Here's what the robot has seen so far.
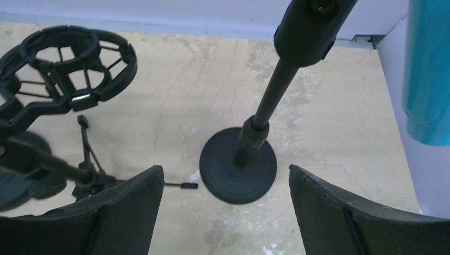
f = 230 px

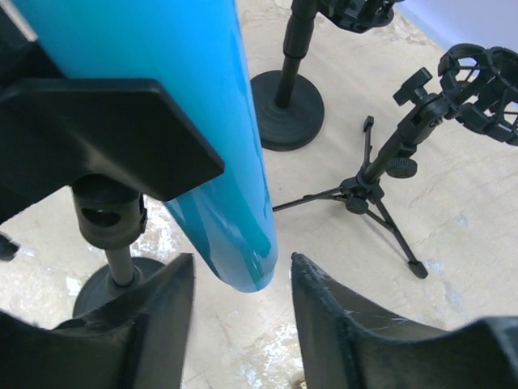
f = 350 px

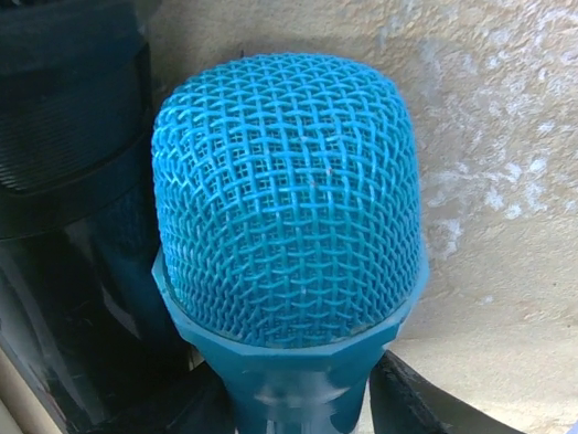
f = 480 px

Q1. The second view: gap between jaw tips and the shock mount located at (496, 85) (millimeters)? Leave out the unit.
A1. 230

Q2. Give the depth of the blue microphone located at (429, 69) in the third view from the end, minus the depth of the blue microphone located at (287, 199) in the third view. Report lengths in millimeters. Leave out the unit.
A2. 21

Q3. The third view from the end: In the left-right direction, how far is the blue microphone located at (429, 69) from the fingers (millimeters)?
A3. 80 right

